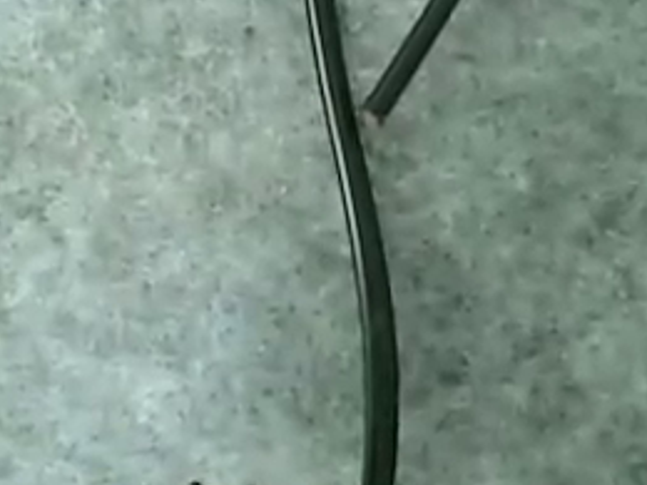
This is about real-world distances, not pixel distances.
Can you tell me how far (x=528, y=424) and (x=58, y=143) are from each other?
71mm

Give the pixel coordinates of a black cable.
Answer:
[357, 244]

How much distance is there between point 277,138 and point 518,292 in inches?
1.43

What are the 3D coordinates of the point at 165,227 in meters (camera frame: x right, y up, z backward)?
(-0.021, 0.002, -0.147)

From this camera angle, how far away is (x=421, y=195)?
0.144 m

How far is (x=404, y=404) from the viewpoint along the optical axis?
141 mm

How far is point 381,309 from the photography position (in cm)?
14.0

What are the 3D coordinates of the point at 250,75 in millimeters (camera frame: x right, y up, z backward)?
(-9, 21, -147)

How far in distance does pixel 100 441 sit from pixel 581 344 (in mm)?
62

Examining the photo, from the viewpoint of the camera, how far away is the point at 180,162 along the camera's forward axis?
0.147 metres

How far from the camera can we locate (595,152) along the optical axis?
0.142 metres

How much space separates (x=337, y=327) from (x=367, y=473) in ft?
0.062

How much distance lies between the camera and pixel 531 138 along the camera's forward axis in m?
0.143

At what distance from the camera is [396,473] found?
0.141 m

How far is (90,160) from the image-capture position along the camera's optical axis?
149mm
